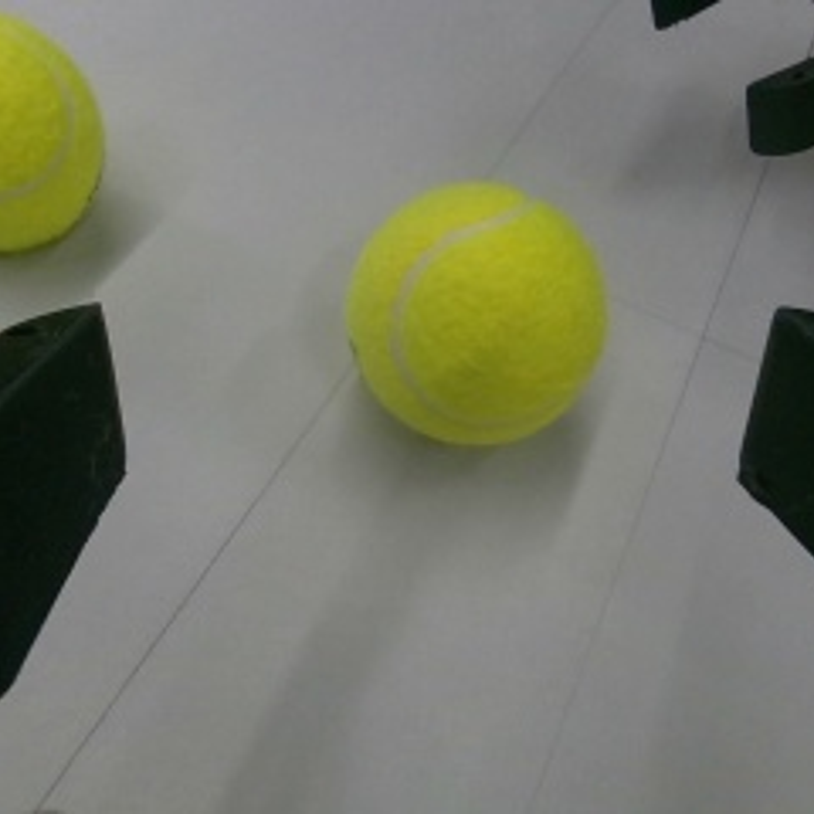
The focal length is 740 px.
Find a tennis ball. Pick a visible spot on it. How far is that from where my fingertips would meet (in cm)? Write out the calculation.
Where the fingertips would meet: pixel (418, 375), depth ≈ 10.8 cm
Tennis ball: pixel (479, 289), depth ≈ 16.3 cm
Forward = object depth - fingertip depth = 16.3 - 10.8 = 5.5 cm
Right of the fingertips ≈ 1.6 cm
Down from the fingertips ≈ -2.1 cm
Straight-line distance = sqrt(forward^2 + right^2 + down^2) = sqrt(5.5^2 + 1.6^2 + (-2.1)^2) = 6.1 cm
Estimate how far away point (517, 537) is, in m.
0.196
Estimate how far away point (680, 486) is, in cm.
21.0
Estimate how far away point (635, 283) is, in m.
0.254
